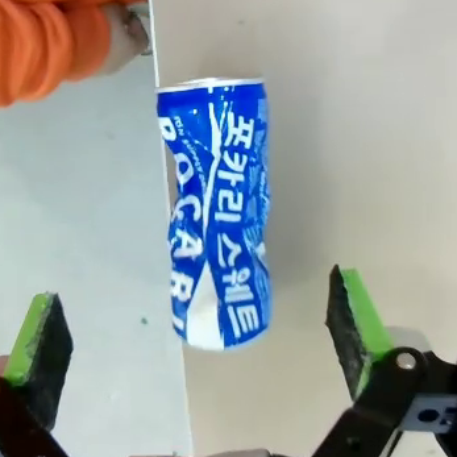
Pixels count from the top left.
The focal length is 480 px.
Set the gripper width for the crushed blue white-printed can at column 215, row 231: how wide is it? In inches, please. Just the number. 1.9
From where this photo was taken, how far away is the crushed blue white-printed can at column 215, row 231? In inches, please. Just the number. 8.4
